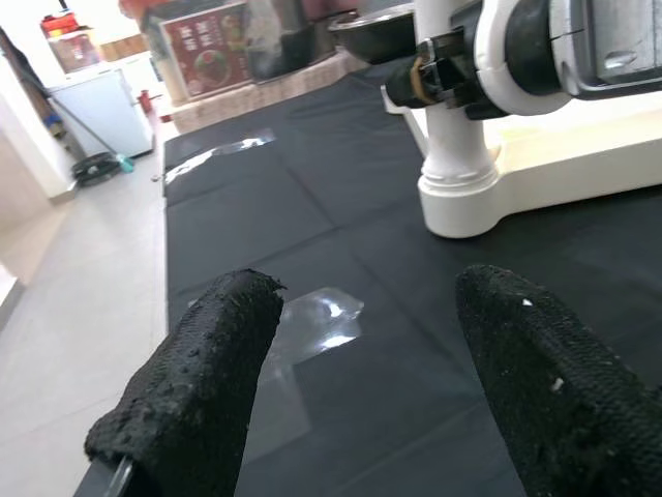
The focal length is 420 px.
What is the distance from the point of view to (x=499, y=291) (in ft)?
0.266

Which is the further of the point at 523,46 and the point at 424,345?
the point at 424,345

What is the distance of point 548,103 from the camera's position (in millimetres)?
197

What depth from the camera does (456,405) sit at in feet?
0.649

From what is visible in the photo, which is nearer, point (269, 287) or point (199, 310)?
point (199, 310)

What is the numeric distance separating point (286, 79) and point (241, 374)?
3.684 feet

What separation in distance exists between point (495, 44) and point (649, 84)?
0.066 m

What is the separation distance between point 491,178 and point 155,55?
1042 millimetres

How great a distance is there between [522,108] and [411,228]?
0.484ft

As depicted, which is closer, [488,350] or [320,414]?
[488,350]

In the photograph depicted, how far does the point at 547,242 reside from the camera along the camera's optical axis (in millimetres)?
277

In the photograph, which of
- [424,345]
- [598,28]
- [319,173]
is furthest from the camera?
[319,173]

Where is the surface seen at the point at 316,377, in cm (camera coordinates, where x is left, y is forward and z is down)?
(0.9, 23.5, 7.3)

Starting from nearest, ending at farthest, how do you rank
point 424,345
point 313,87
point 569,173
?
point 424,345
point 569,173
point 313,87

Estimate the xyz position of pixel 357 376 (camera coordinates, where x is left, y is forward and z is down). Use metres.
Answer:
(-0.014, 0.228, 0.070)

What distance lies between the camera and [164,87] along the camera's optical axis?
108.6 centimetres

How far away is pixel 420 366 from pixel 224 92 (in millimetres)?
1037

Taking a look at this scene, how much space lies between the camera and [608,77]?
151 mm

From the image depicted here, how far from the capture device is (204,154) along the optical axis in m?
0.647

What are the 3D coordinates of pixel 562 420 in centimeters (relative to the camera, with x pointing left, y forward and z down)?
(-3.5, 6.3, 2.6)

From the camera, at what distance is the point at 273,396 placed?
0.232 m

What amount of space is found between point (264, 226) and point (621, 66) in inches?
12.23

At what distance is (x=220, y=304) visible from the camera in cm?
7.7
